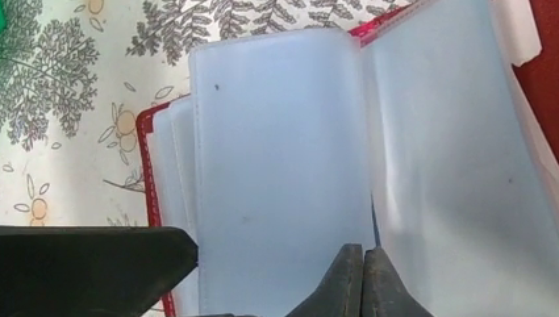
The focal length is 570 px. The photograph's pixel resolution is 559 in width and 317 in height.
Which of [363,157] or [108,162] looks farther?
[108,162]

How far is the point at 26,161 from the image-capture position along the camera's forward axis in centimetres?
26.6

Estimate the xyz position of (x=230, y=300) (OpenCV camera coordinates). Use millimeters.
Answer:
(-14, 41, 167)

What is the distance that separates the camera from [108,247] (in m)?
0.163

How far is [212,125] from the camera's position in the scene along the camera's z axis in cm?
17.2

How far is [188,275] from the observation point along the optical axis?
0.579 ft

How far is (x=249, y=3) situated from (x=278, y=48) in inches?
1.85

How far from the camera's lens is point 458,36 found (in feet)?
0.461

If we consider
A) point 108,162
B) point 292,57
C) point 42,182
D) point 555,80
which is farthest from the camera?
point 42,182

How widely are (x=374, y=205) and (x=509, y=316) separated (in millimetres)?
45

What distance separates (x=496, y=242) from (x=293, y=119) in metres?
0.065

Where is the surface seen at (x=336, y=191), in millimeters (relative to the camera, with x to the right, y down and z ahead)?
(16, 9, 155)

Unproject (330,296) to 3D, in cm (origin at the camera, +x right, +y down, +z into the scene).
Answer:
(1.0, 2.6, 10.4)

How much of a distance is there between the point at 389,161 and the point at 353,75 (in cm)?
2.7

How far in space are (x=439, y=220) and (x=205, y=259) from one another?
0.231 feet

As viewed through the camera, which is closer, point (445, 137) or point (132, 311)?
point (445, 137)

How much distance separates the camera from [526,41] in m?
0.138

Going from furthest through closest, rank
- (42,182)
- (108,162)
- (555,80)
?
(42,182) > (108,162) > (555,80)

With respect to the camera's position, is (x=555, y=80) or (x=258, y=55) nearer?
(x=555, y=80)

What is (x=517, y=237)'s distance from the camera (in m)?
0.131

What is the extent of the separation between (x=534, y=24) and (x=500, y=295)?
2.71 inches

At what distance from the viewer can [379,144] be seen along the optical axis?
0.153 metres

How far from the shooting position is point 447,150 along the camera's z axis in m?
0.141
